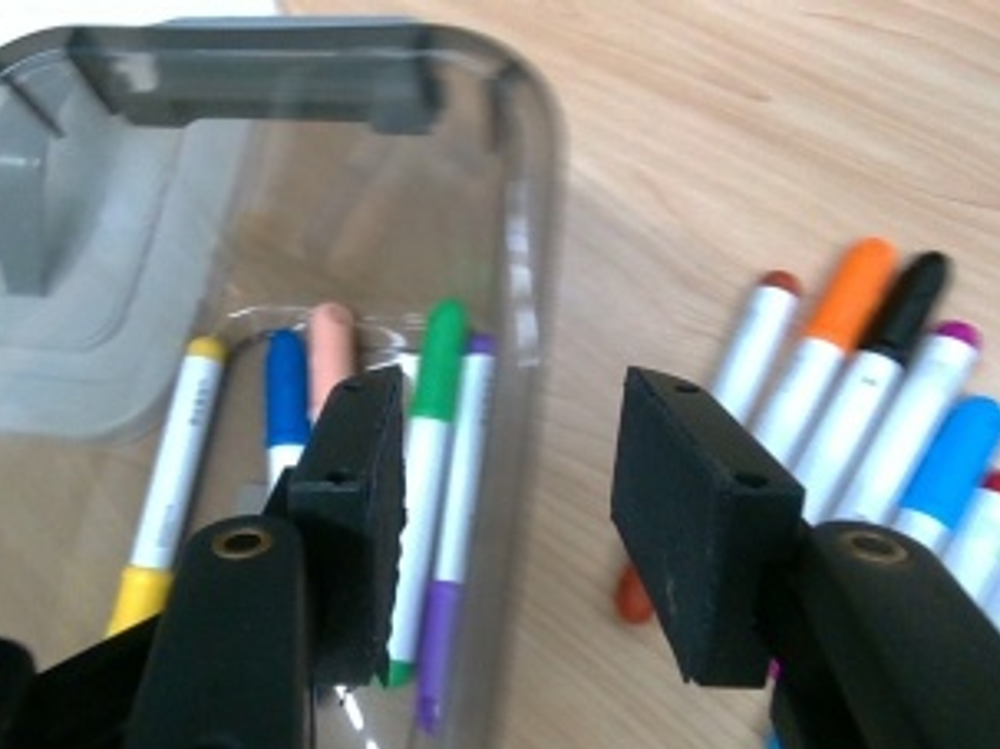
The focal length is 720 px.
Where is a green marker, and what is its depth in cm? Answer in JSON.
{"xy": [443, 338], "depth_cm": 26.0}
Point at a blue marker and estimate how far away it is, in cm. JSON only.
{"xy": [965, 447], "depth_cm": 22.7}
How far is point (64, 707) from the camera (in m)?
0.060
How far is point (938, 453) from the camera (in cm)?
22.9
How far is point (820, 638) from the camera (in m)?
0.065
